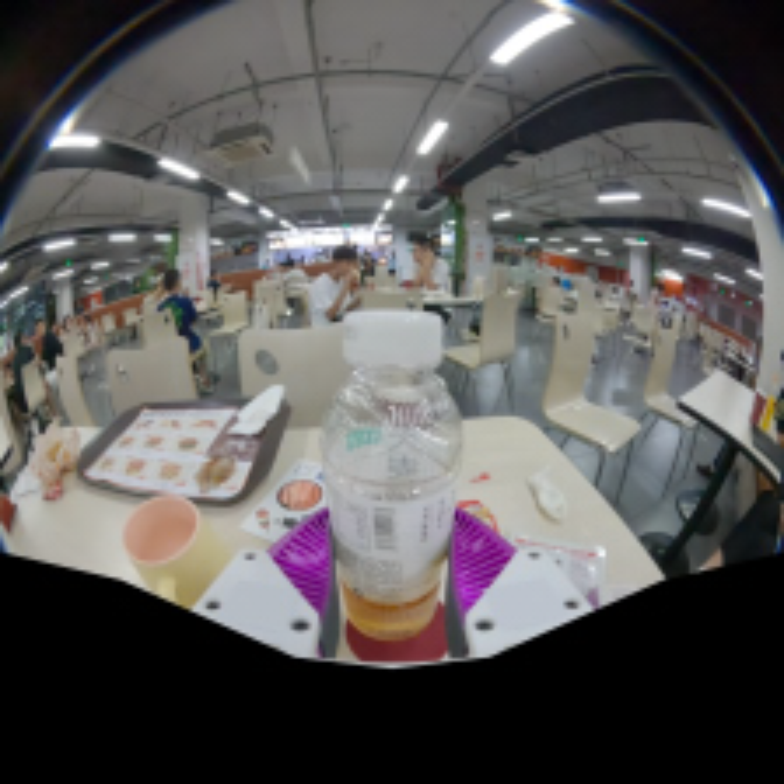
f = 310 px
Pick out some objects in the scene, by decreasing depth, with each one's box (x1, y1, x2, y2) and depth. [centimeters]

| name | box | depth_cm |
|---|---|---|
| beige chair | [444, 294, 522, 410] | 179.2 |
| beige chair | [140, 308, 178, 346] | 169.6 |
| beige chair | [360, 290, 424, 312] | 165.9 |
| beige chair | [542, 315, 640, 500] | 129.6 |
| beige chair | [238, 326, 350, 427] | 73.8 |
| beige chair | [108, 340, 196, 416] | 66.7 |
| crumpled white napkin | [228, 385, 284, 434] | 49.7 |
| brown serving tray | [77, 399, 290, 508] | 41.6 |
| crumpled white napkin | [528, 466, 567, 522] | 35.2 |
| yellow cup | [122, 497, 231, 609] | 20.3 |

